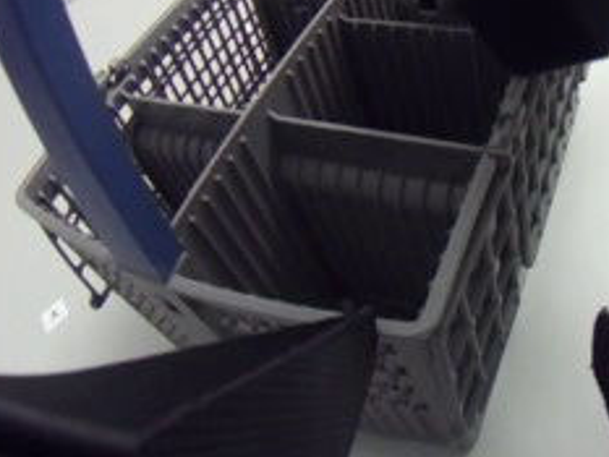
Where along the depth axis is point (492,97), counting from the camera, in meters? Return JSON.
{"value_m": 0.195}
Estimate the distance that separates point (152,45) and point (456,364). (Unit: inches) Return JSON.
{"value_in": 6.5}
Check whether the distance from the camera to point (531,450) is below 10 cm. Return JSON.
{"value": false}
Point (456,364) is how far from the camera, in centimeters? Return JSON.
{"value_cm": 14.1}
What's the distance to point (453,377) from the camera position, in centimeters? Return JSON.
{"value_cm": 14.1}
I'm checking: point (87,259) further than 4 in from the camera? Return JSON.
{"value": true}
